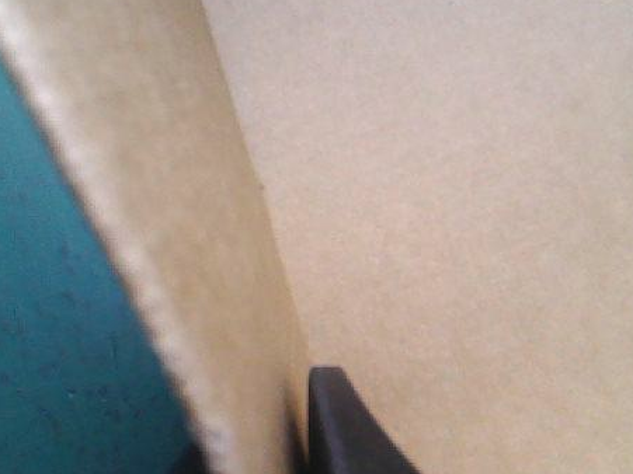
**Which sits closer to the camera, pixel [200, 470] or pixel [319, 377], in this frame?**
Between pixel [319, 377] and pixel [200, 470], the nearer to the camera turns out to be pixel [200, 470].

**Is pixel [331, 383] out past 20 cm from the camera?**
no

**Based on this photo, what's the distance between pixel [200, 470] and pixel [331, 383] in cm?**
The straight-line distance between pixel [200, 470] and pixel [331, 383] is 3.0 cm.

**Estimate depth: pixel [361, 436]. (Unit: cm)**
Along the camera's viewing axis, pixel [361, 436] is 9.2 cm out.

